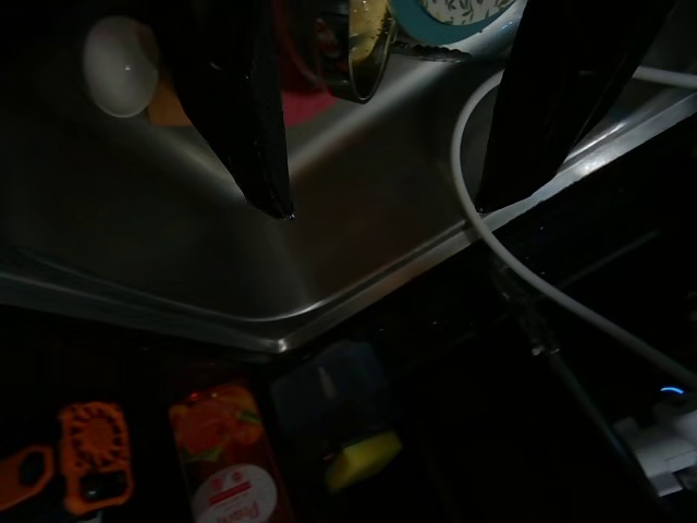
Tell me the distance from the viewpoint to pixel (74, 96). A rough figure will do. Answer: About 34 cm.
Tell me the distance from the viewpoint to pixel (219, 173). A rough figure will do. Answer: About 48 cm.
Tell me the distance from the viewpoint to pixel (578, 385). A rough figure will do. Answer: About 43 cm.
Tell me the distance from the viewpoint to pixel (631, 432). A rough figure will do. Answer: About 29 cm.
Tell me the distance from the viewpoint to pixel (203, 315). A rough figure will do. Answer: About 39 cm.
Tell me the distance from the viewpoint to pixel (130, 281). A rough figure will do. Answer: About 32 cm.
How far is pixel (355, 448) from me, looking through this camera? A rough figure will do. Answer: I'd estimate 48 cm.
